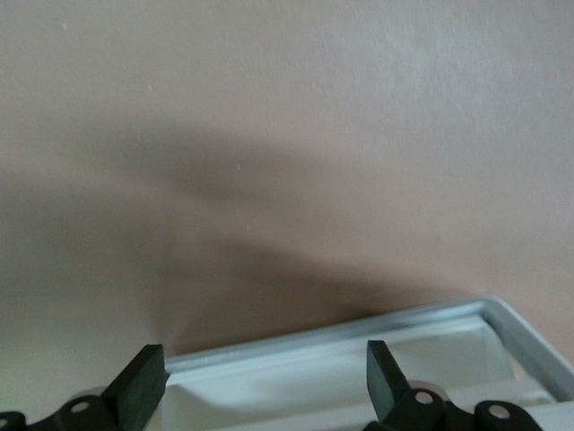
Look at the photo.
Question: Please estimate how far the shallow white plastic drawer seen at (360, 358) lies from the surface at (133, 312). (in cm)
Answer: 19.0 centimeters

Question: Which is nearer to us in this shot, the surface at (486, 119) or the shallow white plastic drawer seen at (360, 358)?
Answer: the surface at (486, 119)

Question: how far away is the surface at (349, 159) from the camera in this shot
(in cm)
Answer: 23.7 centimeters

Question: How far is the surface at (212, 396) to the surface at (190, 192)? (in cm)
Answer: 16.7 centimeters

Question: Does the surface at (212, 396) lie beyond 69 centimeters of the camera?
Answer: no

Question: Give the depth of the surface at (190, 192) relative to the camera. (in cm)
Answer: 25.4 centimeters

